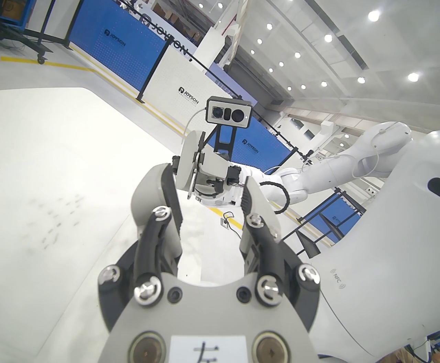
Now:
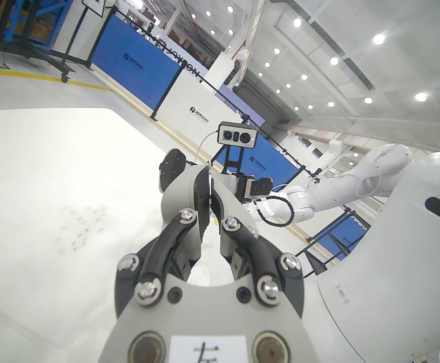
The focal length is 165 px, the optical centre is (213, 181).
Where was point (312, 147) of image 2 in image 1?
[304, 129]
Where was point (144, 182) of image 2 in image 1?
[127, 169]
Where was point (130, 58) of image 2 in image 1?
[111, 35]
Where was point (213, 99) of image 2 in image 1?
[204, 78]
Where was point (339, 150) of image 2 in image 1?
[331, 131]
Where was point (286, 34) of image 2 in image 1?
[278, 8]
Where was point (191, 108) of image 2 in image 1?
[180, 89]
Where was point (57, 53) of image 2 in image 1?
[32, 33]
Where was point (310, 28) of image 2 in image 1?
[304, 2]
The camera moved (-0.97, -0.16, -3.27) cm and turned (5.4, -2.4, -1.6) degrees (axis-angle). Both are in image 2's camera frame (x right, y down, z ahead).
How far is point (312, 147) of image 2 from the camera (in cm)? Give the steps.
Same point in image 1: (304, 129)
Lens distortion: small
Without the rotation = (304, 129) rotated by (-5.4, 2.4, 1.6) degrees = (312, 147)
Shift in x = 312 - 312 = 0 px, too small to triangulate
Depth ≈ 627.6 cm
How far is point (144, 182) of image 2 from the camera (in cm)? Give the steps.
Same point in image 1: (127, 169)
Lens distortion: small
Without the rotation = (127, 169) rotated by (-5.4, 2.4, 1.6) degrees = (136, 182)
Shift in x = 136 - 144 = -8 px, too small to triangulate
Depth ≈ 47.5 cm
